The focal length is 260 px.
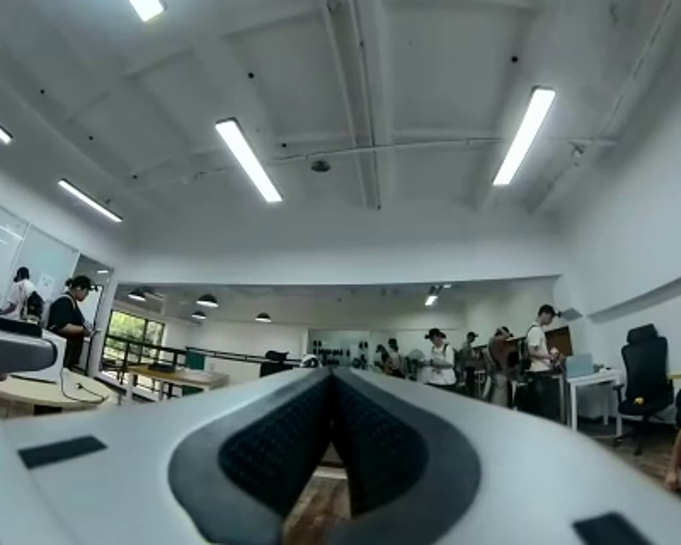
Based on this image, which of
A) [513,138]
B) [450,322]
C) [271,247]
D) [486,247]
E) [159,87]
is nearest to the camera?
[513,138]

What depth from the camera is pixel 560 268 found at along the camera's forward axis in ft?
10.235

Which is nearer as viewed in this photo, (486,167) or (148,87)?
(148,87)

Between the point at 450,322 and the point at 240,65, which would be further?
the point at 450,322

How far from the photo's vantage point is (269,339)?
5.732 m

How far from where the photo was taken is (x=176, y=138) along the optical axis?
113.97 inches

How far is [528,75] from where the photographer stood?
169.7cm

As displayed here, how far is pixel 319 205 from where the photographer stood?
413.6cm

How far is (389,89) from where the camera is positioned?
2.067 m

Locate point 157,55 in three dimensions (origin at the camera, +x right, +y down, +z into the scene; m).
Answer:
(-1.890, -2.170, 1.740)

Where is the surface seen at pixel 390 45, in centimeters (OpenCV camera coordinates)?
(44.2, -193.2, 169.6)

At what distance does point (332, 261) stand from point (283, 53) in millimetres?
2723

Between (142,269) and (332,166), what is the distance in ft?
14.193

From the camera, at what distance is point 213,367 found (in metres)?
3.455

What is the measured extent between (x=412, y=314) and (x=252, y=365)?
3586 millimetres

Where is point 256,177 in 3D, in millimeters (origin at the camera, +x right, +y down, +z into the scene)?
(-869, -960, 2450)

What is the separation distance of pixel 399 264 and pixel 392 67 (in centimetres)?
248.2

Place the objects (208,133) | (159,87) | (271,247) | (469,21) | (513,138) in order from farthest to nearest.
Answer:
(271,247) → (208,133) → (159,87) → (513,138) → (469,21)

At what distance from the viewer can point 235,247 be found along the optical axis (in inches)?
164.92

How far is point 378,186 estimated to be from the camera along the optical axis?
11.268 ft

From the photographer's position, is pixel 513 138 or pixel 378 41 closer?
pixel 378 41

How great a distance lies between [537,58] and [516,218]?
2.429 m

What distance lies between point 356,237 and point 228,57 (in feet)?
9.312
